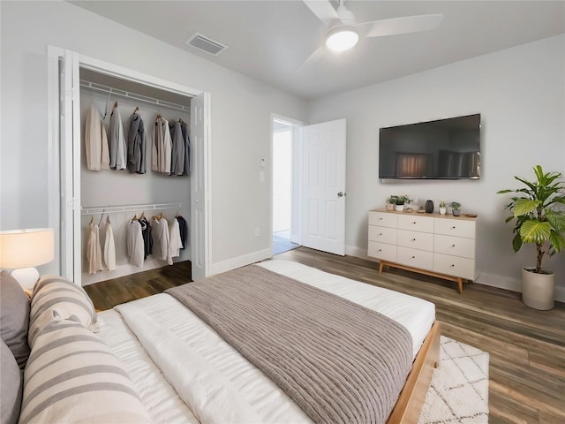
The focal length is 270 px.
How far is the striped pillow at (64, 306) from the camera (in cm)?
102.8
